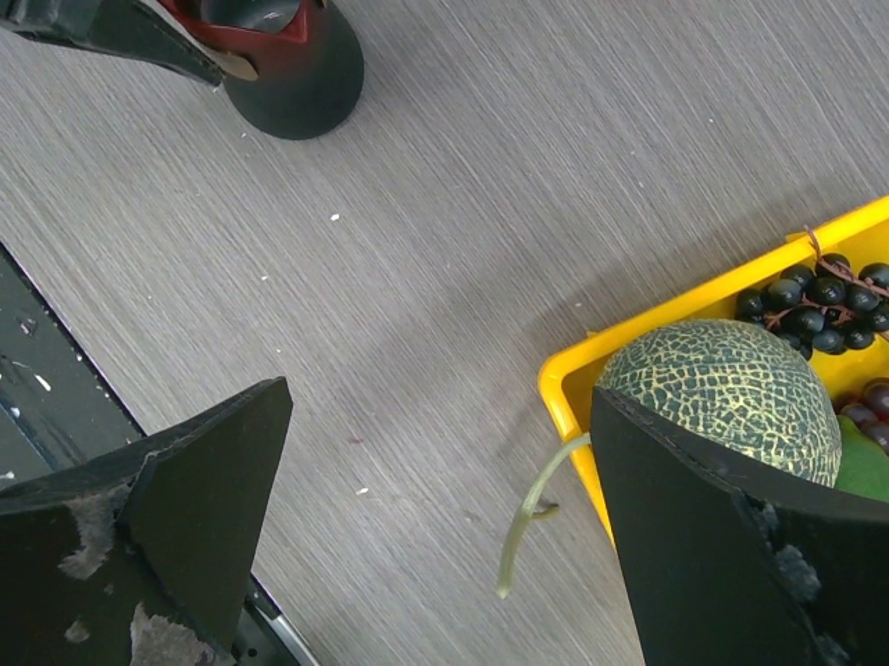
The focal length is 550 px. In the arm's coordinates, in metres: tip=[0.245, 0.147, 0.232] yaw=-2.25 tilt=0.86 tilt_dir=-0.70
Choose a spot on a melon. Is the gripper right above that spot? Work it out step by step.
Melon: pixel (724, 378)
Spot straight below the gripper: (433, 354)
Gap right in the image ≈ 0.125 m
Gap up in the image ≈ -0.002 m
Image right, in the arm's axes = (cos(yaw), sin(yaw)) = (cos(-2.25), sin(-2.25)) = (-0.628, -0.778)
Image up, in the arm's axes = (-sin(yaw), cos(yaw)) = (0.778, -0.628)
Move = gap right × image right + gap up × image up = 0.125 × (-0.628, -0.778) + (-0.002) × (0.778, -0.628) = (-0.080, -0.096) m
New position = tip + move = (0.245, 0.147) + (-0.080, -0.096) = (0.165, 0.051) m
Length of the move = √((-0.080)² + (-0.096)²) = 0.125 m
Lined up (within 0.02 m)? 0.125 ≥ 0.02, so no
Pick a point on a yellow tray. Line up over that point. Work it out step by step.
Yellow tray: pixel (866, 221)
Spot straight below the gripper: (433, 354)
Gap right in the image ≈ 0.245 m
Gap up in the image ≈ 0.081 m
Image right, in the arm's axes = (cos(yaw), sin(yaw)) = (cos(-2.25), sin(-2.25)) = (-0.628, -0.778)
Image up, in the arm's axes = (-sin(yaw), cos(yaw)) = (0.778, -0.628)
Move = gap right × image right + gap up × image up = 0.245 × (-0.628, -0.778) + 0.081 × (0.778, -0.628) = (-0.091, -0.241) m
New position = tip + move = (0.245, 0.147) + (-0.091, -0.241) = (0.154, -0.094) m
Length of the move = √((-0.091)² + (-0.241)²) = 0.258 m
Lined up to begin with (within 0.02 m)? 0.258 ≥ 0.02, so no
